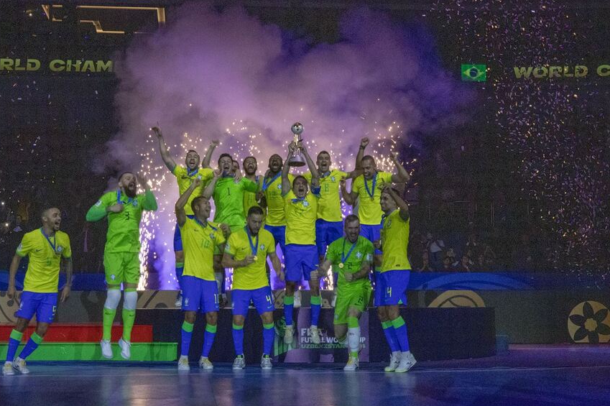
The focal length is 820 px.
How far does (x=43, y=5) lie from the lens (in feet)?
84.2

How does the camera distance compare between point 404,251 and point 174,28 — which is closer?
point 404,251

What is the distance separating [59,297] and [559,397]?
968cm

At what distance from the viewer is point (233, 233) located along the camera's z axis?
35.2 ft

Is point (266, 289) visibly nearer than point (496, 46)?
Yes

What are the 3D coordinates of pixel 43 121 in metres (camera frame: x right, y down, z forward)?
(-7.94, -2.49, 24.89)

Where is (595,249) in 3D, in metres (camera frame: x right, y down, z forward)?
(7.95, 1.28, 22.48)

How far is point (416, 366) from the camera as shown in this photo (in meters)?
11.0

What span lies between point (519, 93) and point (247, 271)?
19.0 meters

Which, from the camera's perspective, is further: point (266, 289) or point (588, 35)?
point (588, 35)

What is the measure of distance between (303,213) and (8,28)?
18.0 m

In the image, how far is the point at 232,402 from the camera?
289 inches

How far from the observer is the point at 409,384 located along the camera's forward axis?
8.84 metres

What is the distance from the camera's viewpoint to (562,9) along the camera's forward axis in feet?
86.2

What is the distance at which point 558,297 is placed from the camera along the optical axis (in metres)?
16.1

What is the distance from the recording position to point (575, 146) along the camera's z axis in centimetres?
2501

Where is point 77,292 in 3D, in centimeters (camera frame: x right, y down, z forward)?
(-418, 165, 1504)

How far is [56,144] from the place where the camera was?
2447 cm

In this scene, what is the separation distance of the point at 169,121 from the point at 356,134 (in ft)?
17.6

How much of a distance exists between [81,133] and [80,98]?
1.36 metres

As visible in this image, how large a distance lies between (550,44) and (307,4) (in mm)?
8511
